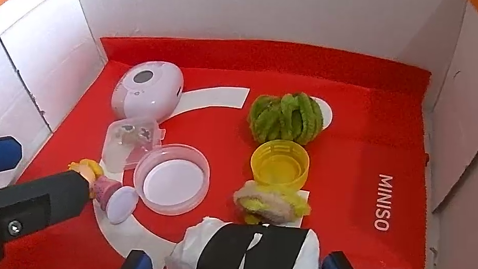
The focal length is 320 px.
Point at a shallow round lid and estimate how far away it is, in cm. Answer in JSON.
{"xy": [172, 182], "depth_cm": 17.2}
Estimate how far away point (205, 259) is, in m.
0.124
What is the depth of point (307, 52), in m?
0.196
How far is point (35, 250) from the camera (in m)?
0.155
